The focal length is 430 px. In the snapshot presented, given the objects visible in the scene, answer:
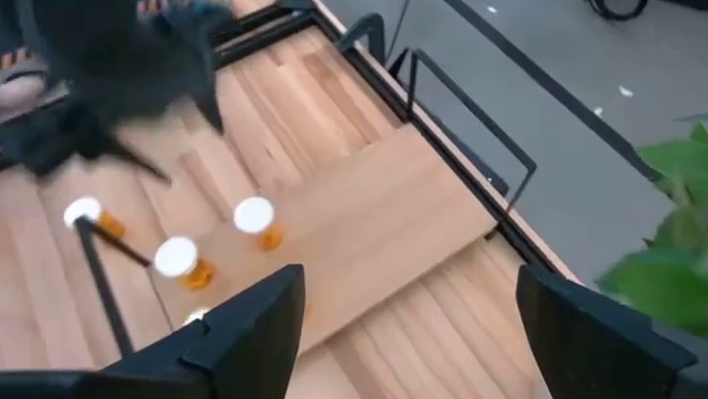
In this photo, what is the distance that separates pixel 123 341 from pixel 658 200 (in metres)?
1.742

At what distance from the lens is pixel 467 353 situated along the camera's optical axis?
1.670ft

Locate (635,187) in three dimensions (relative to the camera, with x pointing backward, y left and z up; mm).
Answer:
(-1532, -1051, 47)

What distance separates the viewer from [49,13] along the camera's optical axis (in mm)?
216

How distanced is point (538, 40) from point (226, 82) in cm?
165.1

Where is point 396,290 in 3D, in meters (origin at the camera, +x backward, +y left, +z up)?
(-0.509, -0.052, -0.109)

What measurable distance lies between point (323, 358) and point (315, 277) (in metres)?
0.099

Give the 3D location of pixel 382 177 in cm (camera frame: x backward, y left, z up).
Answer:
(-58.4, -3.9, 2.9)

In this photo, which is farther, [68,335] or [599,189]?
[599,189]

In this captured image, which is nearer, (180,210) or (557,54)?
(180,210)

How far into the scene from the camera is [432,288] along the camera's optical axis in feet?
1.804

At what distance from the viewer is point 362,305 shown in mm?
502

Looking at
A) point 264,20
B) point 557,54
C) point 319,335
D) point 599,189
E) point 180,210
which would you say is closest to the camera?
point 319,335

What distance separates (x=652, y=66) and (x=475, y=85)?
790 millimetres

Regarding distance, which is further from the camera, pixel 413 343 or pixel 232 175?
pixel 232 175

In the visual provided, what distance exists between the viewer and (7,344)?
555 millimetres

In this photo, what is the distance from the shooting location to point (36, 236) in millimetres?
627

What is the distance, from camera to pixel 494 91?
1.780 m

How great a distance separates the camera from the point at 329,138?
2.212ft

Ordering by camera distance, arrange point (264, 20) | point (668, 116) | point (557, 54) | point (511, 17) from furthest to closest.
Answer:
point (511, 17)
point (557, 54)
point (668, 116)
point (264, 20)

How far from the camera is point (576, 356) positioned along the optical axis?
3.09 inches

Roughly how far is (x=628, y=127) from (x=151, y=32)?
1853 millimetres

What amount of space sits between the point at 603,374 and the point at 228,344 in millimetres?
63
